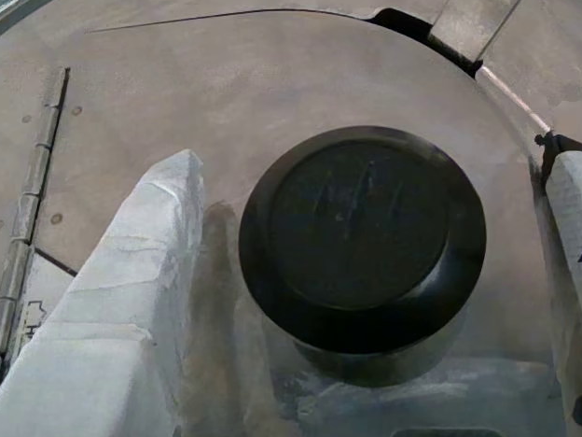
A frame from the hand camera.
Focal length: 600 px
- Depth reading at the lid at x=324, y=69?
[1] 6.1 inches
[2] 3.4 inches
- 1
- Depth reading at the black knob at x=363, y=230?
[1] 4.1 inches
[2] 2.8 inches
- 1
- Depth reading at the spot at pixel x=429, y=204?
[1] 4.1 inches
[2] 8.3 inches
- 1
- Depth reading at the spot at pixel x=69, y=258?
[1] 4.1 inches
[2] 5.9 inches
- 2
